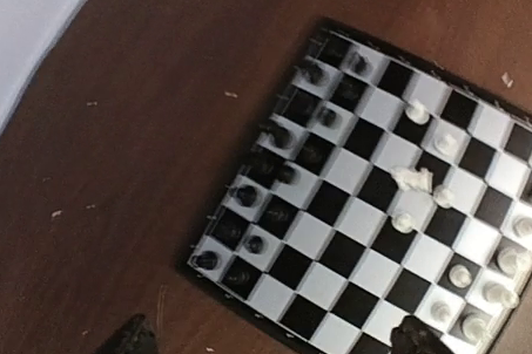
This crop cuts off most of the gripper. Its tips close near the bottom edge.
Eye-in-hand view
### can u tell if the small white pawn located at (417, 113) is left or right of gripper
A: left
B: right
B: right

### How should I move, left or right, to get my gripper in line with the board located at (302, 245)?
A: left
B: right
B: right

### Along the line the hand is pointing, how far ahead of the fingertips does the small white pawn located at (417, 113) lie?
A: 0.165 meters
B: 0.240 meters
B: 0.240 meters

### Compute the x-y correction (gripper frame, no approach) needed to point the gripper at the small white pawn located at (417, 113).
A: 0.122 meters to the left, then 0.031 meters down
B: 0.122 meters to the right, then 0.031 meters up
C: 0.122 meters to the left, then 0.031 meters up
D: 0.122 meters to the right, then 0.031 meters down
D: 0.122 meters to the right, then 0.031 meters down

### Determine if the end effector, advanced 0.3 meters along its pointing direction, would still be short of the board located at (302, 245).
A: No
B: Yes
A: No

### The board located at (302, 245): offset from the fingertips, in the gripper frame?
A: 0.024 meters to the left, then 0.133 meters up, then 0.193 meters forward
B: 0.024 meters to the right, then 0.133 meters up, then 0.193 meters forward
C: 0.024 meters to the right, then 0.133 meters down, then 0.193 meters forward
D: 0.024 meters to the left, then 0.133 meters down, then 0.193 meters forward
C: 0.024 meters to the right, then 0.133 meters down, then 0.193 meters forward

